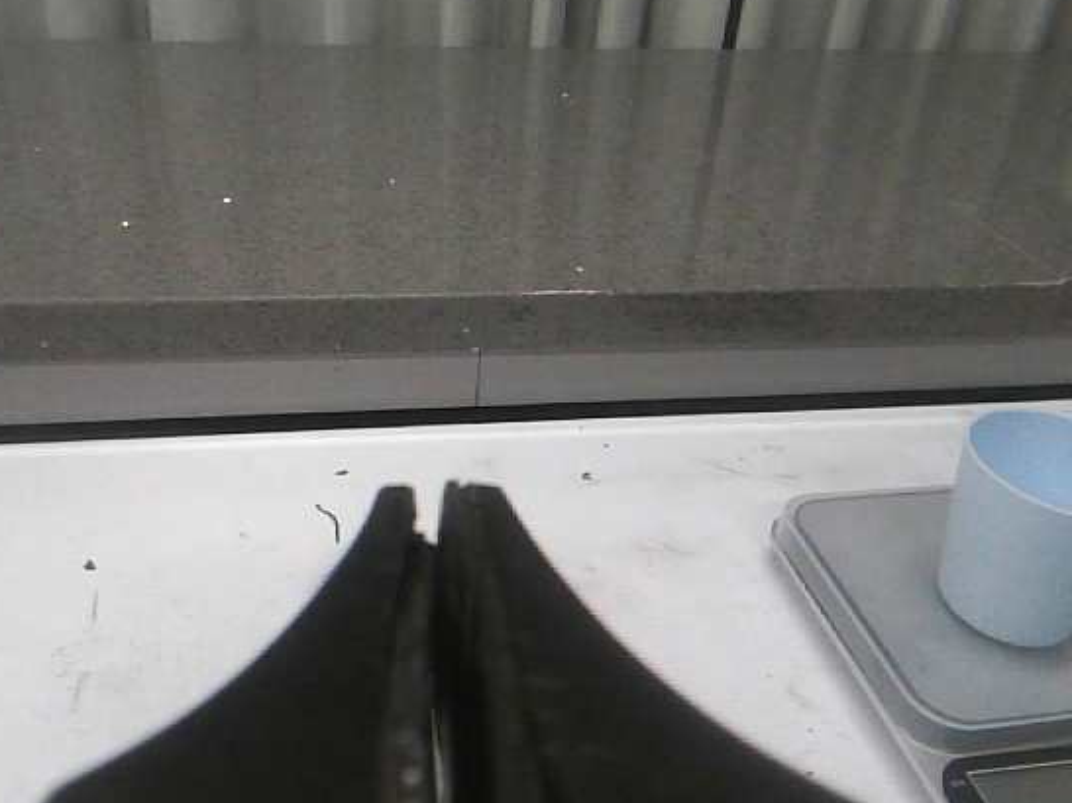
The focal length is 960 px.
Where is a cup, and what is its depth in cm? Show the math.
Pixel: (1004, 576)
Opposite edges: (1005, 411), (1005, 641)
Size in the image = 641 - 411 = 230 px
True size: about 10.0 cm
Distance from the camera = focal length * true size / size in the image = 960 * 10.0 / 230 = 41.7 cm
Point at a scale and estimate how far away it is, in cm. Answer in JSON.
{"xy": [974, 707], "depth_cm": 39.6}
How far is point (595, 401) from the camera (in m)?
0.635
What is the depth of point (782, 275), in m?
0.613
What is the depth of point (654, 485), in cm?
57.4
